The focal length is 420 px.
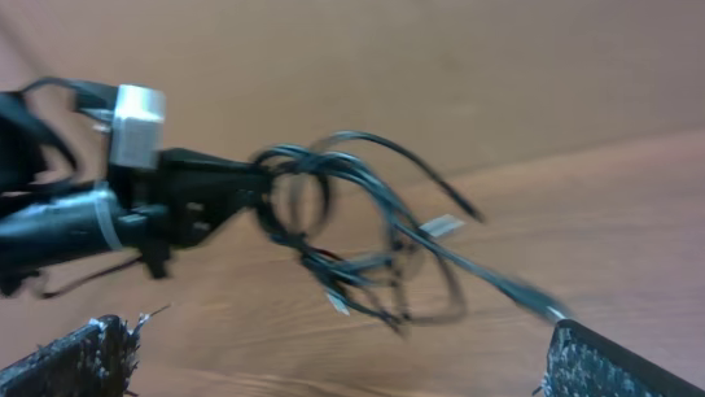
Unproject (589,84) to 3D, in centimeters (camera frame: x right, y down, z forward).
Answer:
(31.6, -15.2, 55.9)

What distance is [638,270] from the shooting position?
43.4 centimetres

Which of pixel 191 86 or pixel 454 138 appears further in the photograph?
pixel 191 86

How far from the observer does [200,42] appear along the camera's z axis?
2.313 ft

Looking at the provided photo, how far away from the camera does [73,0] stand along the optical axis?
0.735 m

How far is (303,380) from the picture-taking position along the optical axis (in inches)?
20.63

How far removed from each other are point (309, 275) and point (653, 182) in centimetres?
48.6

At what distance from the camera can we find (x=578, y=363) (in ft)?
0.281

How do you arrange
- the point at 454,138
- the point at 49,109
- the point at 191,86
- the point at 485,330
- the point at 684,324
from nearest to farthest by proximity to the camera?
the point at 684,324
the point at 485,330
the point at 454,138
the point at 191,86
the point at 49,109

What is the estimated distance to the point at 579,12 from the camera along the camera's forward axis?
50.6 centimetres

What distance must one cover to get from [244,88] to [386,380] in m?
0.533

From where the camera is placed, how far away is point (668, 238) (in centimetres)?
44.6

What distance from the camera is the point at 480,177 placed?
66.7cm

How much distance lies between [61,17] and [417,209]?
0.753m

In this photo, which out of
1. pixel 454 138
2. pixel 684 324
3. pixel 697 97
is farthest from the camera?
pixel 454 138

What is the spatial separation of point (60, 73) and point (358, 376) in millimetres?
873

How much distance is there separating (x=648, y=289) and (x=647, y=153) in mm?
217

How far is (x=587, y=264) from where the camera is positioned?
0.466 meters

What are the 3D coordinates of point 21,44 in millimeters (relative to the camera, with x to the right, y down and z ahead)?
(-695, -322, 853)

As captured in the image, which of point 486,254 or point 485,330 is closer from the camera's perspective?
point 485,330

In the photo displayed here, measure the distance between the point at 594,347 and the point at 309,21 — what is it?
0.625 metres

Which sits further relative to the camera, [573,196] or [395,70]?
[395,70]

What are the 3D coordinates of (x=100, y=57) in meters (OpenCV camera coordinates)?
(-0.494, -0.276, 0.802)
